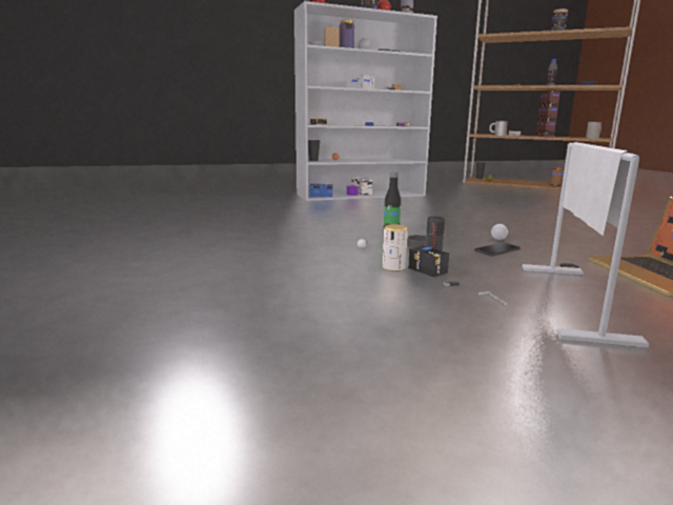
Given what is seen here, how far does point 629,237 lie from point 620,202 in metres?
1.020

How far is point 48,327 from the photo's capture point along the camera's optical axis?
94.0 cm

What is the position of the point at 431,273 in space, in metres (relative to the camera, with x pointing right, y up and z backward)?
(0.261, -0.056, -1.252)

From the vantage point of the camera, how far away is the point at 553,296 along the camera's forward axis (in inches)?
44.15

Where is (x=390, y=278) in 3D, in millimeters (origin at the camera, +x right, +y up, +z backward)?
(146, -70, -1239)

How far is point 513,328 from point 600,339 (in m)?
0.161

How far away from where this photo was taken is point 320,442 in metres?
0.612

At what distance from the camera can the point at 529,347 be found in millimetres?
864

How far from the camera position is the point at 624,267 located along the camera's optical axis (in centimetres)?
130.8

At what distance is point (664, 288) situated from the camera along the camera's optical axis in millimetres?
1143

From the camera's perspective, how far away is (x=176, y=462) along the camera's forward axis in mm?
578

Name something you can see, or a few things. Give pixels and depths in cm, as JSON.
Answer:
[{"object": "box", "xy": [428, 261], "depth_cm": 125.4}, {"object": "can", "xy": [394, 247], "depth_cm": 127.2}, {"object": "bottle", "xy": [392, 202], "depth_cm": 163.3}]

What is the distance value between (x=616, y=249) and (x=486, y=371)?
1.121ft

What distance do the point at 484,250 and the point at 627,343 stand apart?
641mm

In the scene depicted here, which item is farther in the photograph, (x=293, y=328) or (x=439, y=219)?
(x=439, y=219)

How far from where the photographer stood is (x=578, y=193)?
41.82 inches
